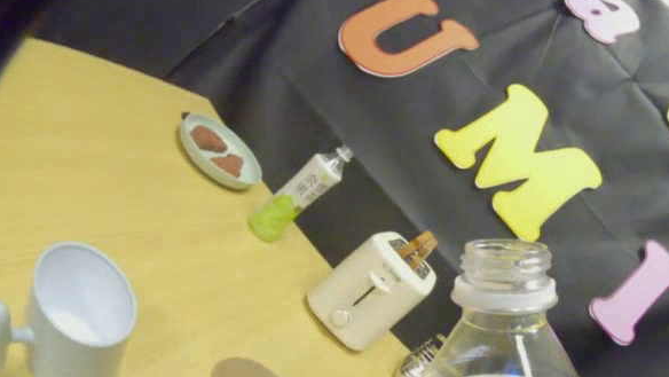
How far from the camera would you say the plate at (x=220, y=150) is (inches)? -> About 28.0 inches
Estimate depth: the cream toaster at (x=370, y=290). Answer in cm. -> About 48.9 centimeters
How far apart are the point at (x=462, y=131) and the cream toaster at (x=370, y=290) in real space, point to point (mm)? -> About 491 millimeters
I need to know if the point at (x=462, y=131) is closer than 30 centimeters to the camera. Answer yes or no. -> No
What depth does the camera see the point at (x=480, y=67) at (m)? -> About 0.809 meters
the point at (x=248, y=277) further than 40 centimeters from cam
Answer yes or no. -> Yes
